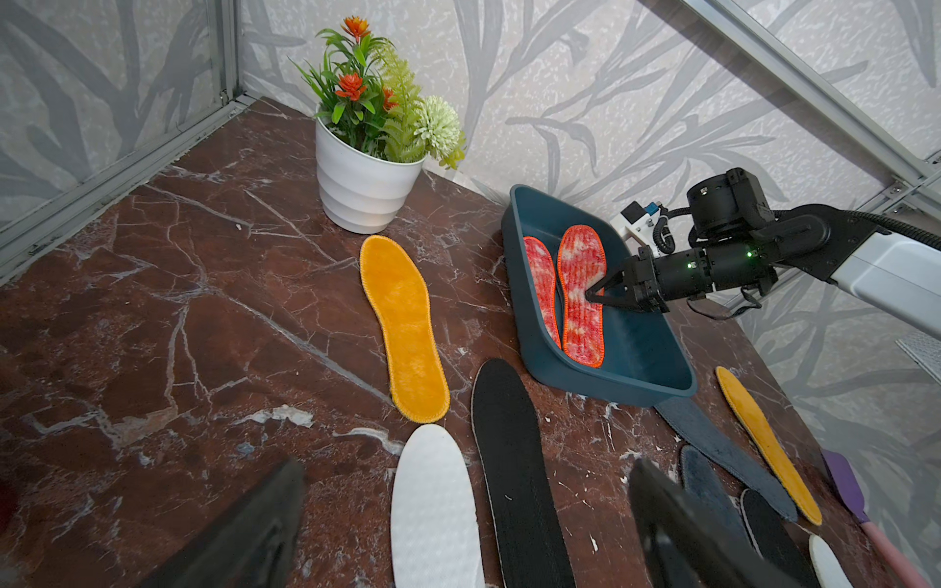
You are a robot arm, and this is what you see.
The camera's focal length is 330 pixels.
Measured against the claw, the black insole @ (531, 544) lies right.
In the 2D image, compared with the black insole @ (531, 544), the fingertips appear higher.
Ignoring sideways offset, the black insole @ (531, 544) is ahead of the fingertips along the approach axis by 0.098 m.
